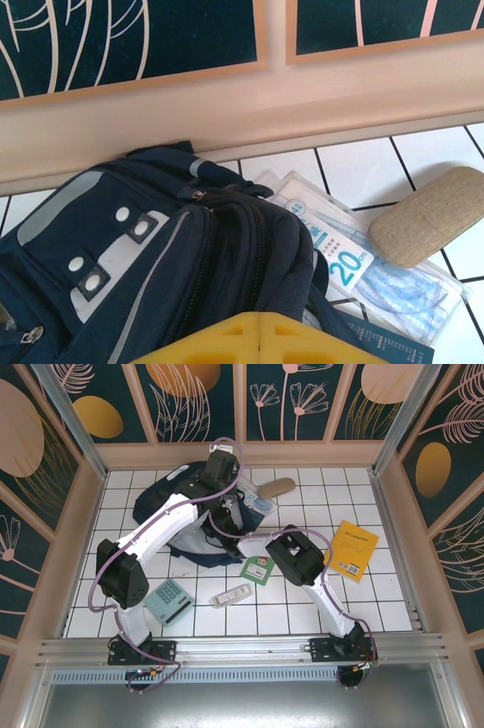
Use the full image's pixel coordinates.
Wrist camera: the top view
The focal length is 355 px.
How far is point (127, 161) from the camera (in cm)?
40.6
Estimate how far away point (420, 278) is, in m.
0.35
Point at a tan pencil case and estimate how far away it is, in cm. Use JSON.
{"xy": [435, 214], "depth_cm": 35.1}
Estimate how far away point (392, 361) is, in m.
0.31
